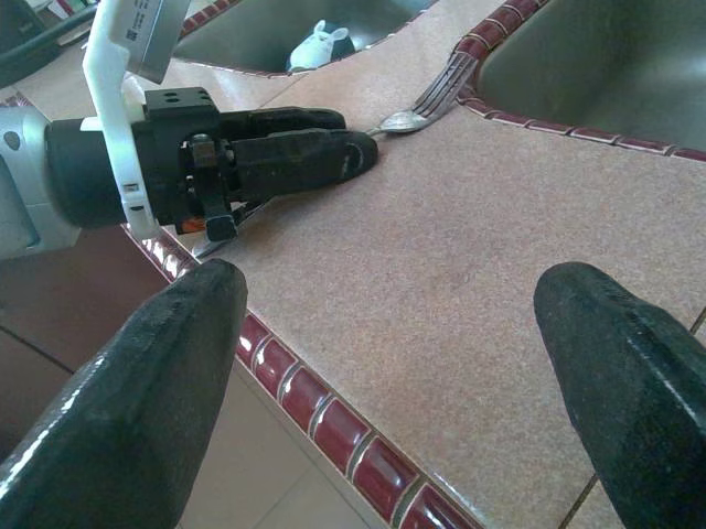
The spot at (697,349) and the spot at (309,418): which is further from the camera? Probably the spot at (309,418).
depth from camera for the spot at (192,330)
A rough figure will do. Its depth is about 7 cm.
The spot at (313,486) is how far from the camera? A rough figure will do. Looks like 84 cm.
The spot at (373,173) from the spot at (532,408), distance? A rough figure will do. Looks like 13 cm.
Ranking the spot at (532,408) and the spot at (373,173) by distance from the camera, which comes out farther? The spot at (373,173) is farther.
